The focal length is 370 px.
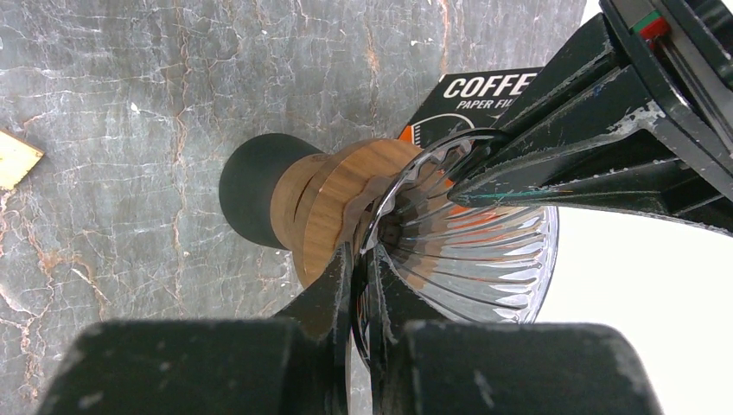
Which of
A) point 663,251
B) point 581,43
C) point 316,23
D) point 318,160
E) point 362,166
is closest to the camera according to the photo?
point 581,43

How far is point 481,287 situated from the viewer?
7.44 inches

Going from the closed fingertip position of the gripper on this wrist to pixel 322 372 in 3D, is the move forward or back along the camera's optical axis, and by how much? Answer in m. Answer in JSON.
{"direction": "back", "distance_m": 0.099}

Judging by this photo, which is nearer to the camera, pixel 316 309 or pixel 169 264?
pixel 316 309

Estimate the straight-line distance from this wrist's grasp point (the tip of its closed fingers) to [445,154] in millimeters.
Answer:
52

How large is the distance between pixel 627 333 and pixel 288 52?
54.5cm

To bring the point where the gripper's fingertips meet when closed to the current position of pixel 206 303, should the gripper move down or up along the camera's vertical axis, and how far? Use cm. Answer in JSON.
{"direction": "down", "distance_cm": 5.8}

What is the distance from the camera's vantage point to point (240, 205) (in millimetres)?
256

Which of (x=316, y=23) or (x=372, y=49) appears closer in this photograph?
(x=316, y=23)

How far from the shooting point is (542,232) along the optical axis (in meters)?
0.187

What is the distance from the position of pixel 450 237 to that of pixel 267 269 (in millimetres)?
186

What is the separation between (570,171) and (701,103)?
0.156ft

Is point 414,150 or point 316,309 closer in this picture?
point 316,309

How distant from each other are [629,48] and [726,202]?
0.241 ft

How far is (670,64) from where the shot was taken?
10.6cm

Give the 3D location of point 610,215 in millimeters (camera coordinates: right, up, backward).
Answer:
(352, -10, -530)

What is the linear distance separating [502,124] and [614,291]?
49.0cm

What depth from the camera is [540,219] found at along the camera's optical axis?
0.185 m

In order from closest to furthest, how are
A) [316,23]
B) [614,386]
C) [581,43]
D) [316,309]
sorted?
[614,386]
[316,309]
[581,43]
[316,23]

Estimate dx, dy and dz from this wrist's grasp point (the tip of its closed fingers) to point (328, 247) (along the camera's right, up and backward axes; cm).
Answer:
(-1.5, -0.1, -2.2)

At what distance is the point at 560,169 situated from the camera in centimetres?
14.1

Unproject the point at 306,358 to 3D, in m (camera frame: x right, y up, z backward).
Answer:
(-0.006, -0.016, -0.041)

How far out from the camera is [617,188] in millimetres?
145

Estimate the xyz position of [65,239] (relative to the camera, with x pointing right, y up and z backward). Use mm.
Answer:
(-185, -19, -228)

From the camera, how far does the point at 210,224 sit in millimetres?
282

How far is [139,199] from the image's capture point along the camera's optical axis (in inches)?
9.79

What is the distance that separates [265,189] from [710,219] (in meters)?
0.212
